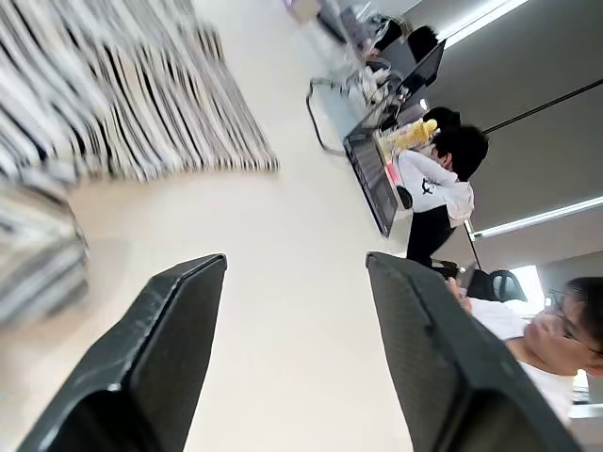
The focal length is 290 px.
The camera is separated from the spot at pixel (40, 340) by 13.1 cm.
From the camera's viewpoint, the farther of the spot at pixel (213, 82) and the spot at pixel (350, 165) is the spot at pixel (350, 165).
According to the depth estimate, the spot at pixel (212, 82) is 31.0 cm from the camera.
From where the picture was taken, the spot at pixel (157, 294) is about 6.7 cm away.
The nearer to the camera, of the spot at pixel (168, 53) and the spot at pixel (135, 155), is the spot at pixel (135, 155).
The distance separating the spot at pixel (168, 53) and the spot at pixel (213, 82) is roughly 5.1 cm.
